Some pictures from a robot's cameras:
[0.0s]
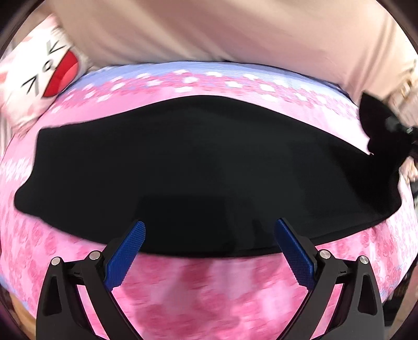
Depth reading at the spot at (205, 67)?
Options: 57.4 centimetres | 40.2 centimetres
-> 40.2 centimetres
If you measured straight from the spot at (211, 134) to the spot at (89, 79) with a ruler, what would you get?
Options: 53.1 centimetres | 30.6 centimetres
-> 53.1 centimetres
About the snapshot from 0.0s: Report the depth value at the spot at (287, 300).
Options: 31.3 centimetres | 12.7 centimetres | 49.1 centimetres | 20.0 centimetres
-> 12.7 centimetres
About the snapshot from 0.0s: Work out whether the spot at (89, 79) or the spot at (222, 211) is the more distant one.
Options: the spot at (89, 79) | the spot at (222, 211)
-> the spot at (89, 79)
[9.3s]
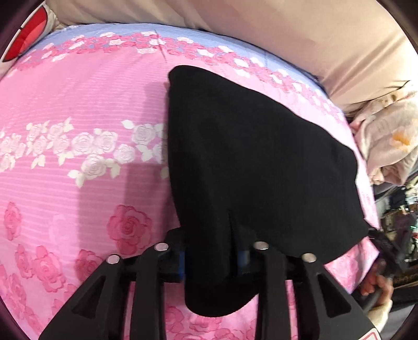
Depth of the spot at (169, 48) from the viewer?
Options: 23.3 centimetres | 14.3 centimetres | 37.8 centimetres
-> 23.3 centimetres
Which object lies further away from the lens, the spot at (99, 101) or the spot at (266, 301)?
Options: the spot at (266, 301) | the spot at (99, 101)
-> the spot at (99, 101)
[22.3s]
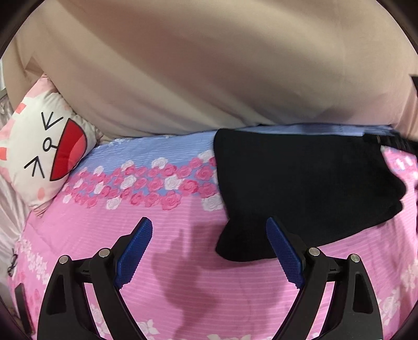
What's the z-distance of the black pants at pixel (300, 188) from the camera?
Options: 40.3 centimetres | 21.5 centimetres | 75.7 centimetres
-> 21.5 centimetres
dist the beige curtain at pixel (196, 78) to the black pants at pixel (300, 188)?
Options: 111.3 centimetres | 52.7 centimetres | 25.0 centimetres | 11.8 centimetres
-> 25.0 centimetres
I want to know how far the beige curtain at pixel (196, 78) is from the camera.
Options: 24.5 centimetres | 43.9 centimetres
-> 24.5 centimetres
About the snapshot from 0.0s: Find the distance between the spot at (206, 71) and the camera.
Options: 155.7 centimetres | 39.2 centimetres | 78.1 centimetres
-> 39.2 centimetres
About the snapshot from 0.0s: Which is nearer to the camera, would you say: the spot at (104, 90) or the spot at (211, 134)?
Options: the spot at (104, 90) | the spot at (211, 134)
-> the spot at (211, 134)
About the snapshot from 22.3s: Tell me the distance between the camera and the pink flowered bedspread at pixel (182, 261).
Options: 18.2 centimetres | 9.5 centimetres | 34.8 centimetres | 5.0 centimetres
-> 18.2 centimetres
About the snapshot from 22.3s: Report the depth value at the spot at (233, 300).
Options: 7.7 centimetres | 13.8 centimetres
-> 13.8 centimetres
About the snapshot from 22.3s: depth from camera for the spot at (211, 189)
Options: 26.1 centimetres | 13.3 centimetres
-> 26.1 centimetres
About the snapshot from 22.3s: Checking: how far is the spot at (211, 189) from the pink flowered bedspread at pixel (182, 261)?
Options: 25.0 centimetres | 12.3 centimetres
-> 12.3 centimetres
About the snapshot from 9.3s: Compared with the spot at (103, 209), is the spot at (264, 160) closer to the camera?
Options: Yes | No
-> No
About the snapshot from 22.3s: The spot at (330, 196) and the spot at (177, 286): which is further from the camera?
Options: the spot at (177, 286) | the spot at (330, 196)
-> the spot at (330, 196)
